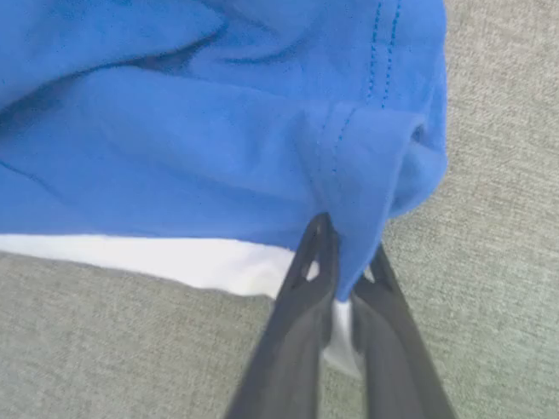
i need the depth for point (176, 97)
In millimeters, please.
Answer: I'd say 117 mm.
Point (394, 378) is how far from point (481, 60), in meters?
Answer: Estimated: 0.100 m.
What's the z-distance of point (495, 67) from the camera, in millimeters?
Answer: Depth: 118 mm.
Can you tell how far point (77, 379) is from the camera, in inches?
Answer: The camera is 5.3 in from point (77, 379).
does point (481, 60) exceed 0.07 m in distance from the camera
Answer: yes
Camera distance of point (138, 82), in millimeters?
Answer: That's 123 mm.
